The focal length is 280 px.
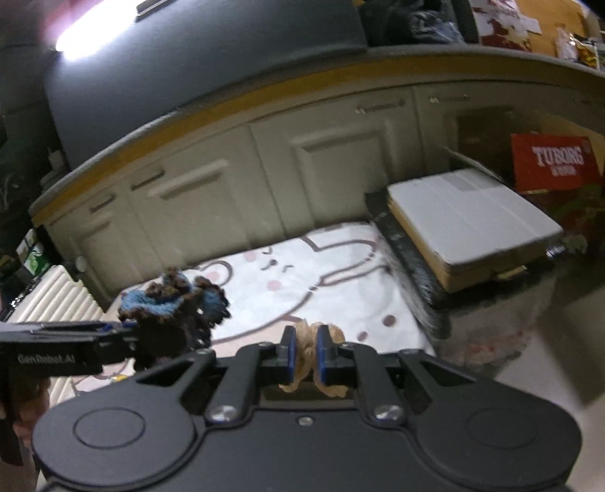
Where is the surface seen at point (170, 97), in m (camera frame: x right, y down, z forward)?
(-0.273, -0.324, 0.435)

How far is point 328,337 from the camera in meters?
0.111

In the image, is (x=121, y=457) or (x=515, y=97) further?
(x=515, y=97)

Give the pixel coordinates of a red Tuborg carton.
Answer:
[552, 163]

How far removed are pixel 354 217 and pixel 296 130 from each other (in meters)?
0.241

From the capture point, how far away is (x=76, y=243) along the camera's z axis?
2.076ft

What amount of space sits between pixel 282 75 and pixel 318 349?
0.507 meters

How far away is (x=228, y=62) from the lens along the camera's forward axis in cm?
40.9

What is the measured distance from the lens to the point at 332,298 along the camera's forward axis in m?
0.458

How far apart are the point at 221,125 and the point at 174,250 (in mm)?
345

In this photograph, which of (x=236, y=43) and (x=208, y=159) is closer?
(x=236, y=43)

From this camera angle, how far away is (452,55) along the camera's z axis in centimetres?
40.6

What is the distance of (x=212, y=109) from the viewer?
0.465m

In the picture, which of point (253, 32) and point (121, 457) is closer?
point (121, 457)

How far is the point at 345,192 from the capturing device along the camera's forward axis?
61.0 centimetres

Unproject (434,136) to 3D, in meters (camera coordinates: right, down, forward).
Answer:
(0.278, -0.280, 0.535)

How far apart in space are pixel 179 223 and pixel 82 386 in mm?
457

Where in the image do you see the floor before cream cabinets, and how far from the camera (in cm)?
(226, 197), 60.5 cm

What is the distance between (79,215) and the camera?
585mm

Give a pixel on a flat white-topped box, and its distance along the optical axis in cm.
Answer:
(469, 223), 32.0 cm
